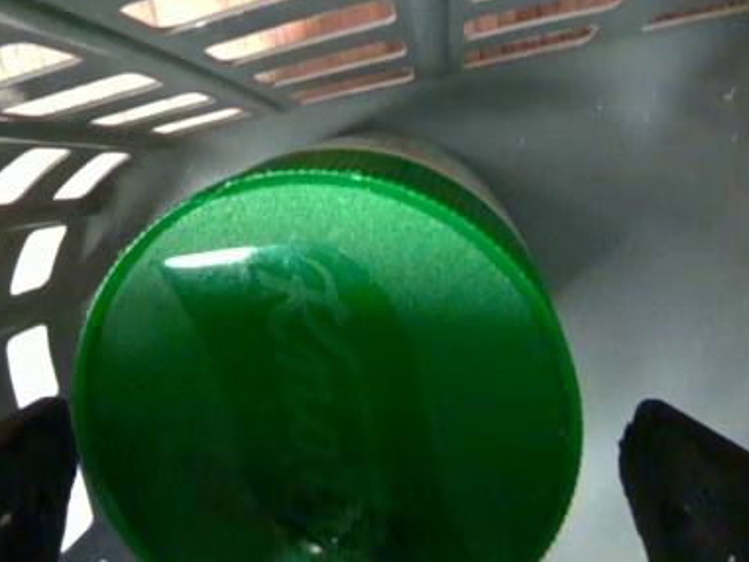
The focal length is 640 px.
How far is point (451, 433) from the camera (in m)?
0.081
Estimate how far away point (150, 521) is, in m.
0.087
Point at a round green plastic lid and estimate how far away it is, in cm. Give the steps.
Pixel: (331, 411)
Opposite edges: (79, 355), (569, 355)
Span in the image = 569 - 79 = 490 px
Actual span ≈ 6.3 cm
Depth = focal length · actual span / span in the image = 640 · 6.3 / 490 = 8.2 cm
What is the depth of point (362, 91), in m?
0.149
